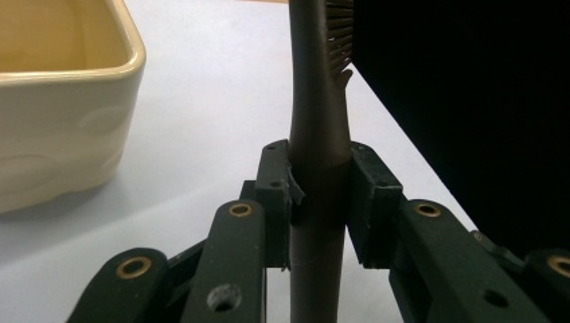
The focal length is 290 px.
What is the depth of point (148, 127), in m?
0.228
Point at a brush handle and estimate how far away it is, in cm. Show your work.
Position in the image: (320, 121)
Edges: (289, 161), (351, 161)
Apparent size = 351 − 289 = 62 px
True size ≈ 1.9 cm
Distance from the camera = focal length × true size ÷ apparent size = 290 × 1.9 ÷ 62 = 8.9 cm
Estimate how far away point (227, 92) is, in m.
0.292
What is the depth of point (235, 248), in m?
0.060
